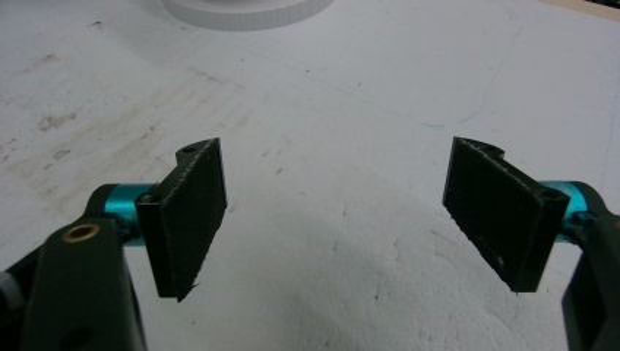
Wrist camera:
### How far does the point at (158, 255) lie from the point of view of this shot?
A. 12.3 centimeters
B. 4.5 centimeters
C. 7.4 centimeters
C.

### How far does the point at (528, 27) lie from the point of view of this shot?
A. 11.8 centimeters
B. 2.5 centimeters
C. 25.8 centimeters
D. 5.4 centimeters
C.

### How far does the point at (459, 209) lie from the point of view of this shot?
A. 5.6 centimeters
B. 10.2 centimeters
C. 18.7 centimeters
B.

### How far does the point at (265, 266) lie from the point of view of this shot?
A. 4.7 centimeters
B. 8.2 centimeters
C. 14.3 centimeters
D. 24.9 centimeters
C.

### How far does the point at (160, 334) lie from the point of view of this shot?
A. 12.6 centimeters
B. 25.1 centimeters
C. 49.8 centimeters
A.

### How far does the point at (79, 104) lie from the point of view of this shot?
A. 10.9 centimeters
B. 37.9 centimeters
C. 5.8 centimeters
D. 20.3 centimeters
D.

